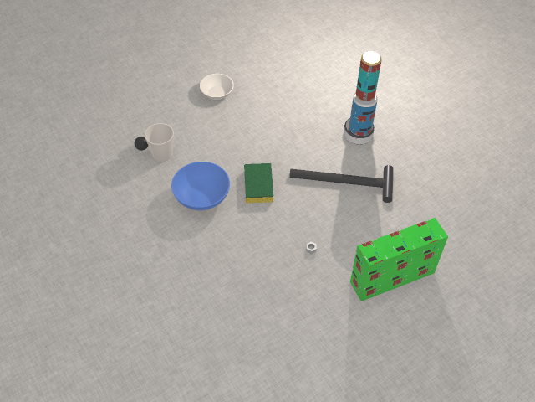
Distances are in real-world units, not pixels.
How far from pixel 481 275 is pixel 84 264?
0.99 m

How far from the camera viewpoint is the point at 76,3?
2388 mm

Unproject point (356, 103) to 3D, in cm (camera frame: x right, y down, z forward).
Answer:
(24.0, -26.2, 190.3)

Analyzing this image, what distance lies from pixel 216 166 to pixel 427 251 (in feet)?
1.99

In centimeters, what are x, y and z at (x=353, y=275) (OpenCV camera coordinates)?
(20.7, 17.9, 170.7)

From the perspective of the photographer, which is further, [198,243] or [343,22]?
[343,22]

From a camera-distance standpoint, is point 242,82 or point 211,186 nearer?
point 211,186

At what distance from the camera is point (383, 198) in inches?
74.07

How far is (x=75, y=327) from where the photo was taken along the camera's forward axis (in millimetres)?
1667

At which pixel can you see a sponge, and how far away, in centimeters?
(258, 182), 189.5 centimeters

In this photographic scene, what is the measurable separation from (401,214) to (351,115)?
0.31m

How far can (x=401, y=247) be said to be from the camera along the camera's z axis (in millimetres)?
1613

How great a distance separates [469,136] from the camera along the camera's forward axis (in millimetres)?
2041

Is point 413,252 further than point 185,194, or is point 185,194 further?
point 185,194

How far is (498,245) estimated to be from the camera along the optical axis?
5.956 feet

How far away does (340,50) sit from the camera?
2258mm

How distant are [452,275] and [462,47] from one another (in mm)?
868

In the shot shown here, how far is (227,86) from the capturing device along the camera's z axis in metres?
2.14
